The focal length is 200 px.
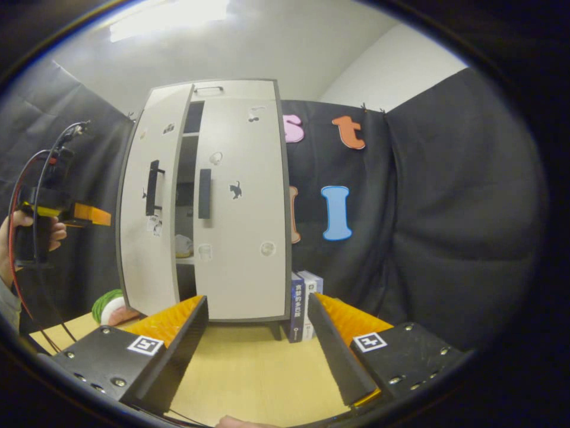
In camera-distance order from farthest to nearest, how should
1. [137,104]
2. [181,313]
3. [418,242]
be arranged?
[137,104] → [418,242] → [181,313]

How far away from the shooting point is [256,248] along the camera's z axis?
0.21m

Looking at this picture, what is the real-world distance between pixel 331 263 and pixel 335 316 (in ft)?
1.12

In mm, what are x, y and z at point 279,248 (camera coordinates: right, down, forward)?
(-5, 47, 221)

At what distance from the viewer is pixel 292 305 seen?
0.22 m

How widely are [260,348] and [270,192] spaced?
247mm

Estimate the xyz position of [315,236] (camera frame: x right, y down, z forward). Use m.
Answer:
(0.070, 0.056, 0.421)

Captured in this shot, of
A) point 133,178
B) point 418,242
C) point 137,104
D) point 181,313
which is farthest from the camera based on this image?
point 137,104

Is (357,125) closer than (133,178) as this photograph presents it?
No

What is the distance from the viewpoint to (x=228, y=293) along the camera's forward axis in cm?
20.2

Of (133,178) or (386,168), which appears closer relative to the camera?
(133,178)

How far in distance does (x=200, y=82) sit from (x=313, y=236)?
427 mm

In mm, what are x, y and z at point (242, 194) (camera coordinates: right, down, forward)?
(-49, -26, 216)

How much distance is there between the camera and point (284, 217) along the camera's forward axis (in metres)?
0.23

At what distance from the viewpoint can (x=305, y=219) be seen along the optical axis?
42.0 centimetres

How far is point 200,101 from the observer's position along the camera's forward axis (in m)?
0.23

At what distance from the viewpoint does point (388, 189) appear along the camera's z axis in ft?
1.48

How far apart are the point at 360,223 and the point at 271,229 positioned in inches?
11.52

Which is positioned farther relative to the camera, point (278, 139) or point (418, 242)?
point (418, 242)

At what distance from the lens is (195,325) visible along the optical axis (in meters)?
0.09

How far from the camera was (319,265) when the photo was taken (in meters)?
0.42

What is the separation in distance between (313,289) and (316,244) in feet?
0.65

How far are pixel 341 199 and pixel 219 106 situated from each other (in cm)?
33.4
